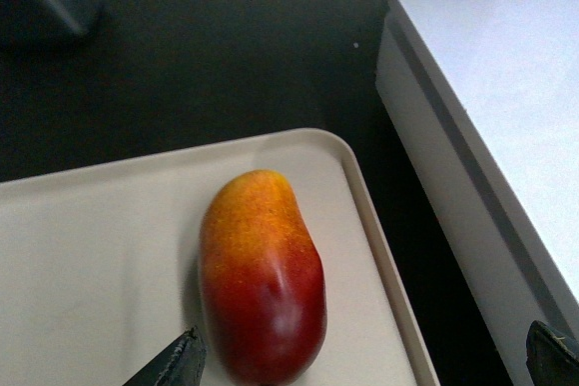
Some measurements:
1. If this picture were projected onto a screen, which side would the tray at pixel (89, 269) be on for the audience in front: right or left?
Left
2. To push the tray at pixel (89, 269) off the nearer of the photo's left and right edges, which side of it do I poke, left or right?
Right
